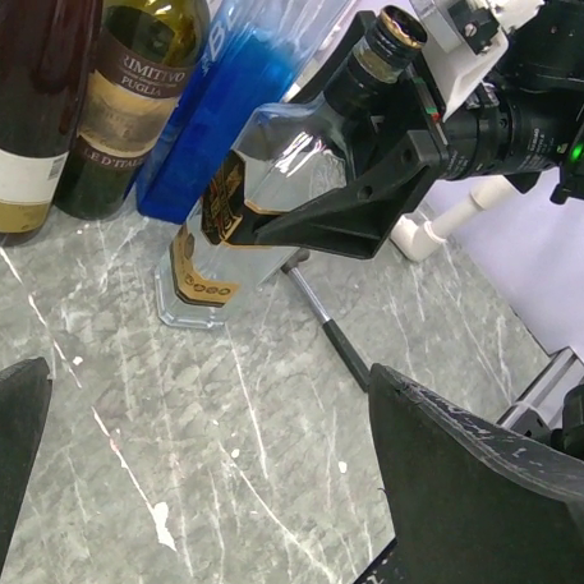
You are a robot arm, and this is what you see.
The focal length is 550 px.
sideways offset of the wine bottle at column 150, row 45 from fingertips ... Left: 5 centimetres
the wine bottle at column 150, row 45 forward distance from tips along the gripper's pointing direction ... 27 centimetres
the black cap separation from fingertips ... 22 centimetres
